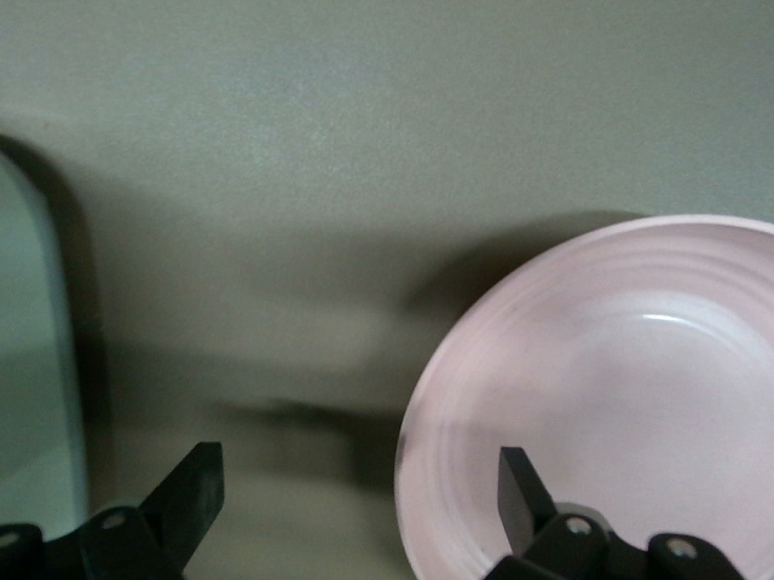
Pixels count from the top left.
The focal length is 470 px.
Are the gripper fingertips closer than 280 millimeters to the pink plate @ [629, 399]?
yes
